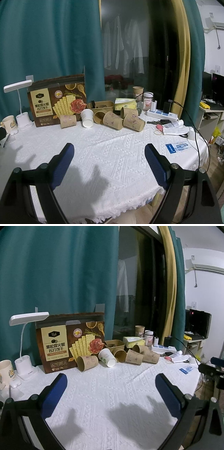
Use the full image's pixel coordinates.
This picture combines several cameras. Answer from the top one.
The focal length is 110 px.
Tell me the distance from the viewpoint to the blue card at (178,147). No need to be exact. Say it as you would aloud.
Thirty-six centimetres.
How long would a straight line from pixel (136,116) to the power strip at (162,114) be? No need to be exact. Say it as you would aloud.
Twenty centimetres.
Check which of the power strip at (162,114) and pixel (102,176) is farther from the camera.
The power strip at (162,114).
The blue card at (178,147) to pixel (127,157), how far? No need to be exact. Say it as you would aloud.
Twenty-two centimetres.
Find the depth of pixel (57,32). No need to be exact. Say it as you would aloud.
Forty-five centimetres.
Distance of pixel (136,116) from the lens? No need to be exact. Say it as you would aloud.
Forty-nine centimetres.
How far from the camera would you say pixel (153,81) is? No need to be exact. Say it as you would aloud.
One hundred twenty-one centimetres.
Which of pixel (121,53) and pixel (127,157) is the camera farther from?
Pixel (121,53).
